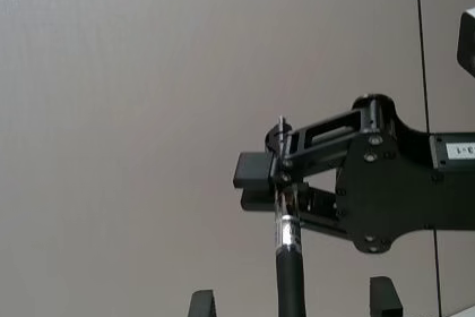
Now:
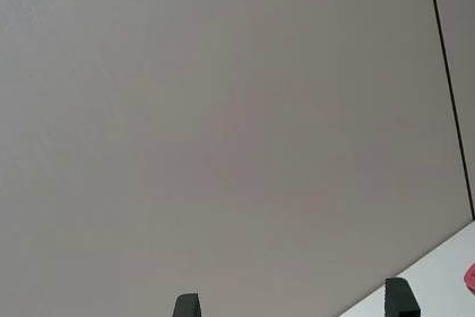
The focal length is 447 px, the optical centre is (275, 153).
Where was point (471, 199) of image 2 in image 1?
[438, 302]
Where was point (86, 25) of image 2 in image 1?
[163, 115]
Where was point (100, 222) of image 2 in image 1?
[137, 258]
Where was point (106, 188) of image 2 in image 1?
[148, 233]
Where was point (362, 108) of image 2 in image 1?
hidden
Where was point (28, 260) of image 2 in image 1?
[80, 276]
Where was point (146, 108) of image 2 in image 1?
[190, 179]
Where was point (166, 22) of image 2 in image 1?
[218, 120]
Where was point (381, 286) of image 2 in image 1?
out of view
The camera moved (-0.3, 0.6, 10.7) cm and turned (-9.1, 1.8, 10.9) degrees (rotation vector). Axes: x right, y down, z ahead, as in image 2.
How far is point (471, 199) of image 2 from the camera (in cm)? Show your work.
Match in image 1: (438, 302)
Lens distortion: small
With the camera's turn undone = (438, 302) rotated by (9.1, -1.8, -10.9) degrees = (435, 195)
Shift in x = 435 - 471 = -36 px
Pixels from centre = 435 - 275 = 160 px
Depth = (focal length * move right - pixels from centre * move ahead) / shift = (447 * (-0.3) - 160 * 10.7) / (-36) = (-134.1 - 1712) / (-36) = -1846.1 / (-36) = 51.3 cm
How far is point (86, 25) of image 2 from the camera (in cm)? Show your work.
Match in image 1: (163, 115)
Lens distortion: small
With the camera's turn undone = (163, 115) rotated by (9.1, -1.8, -10.9) degrees = (133, 66)
Shift in x = 133 - 86 = 47 px
Pixels from centre = 133 - 275 = -142 px
Depth = (focal length * move right - pixels from centre * move ahead) / shift = (447 * (-0.3) - (-142) * 10.7) / 47 = (-134.1 - (-1519.4)) / 47 = 1385.3 / 47 = 29.5 cm
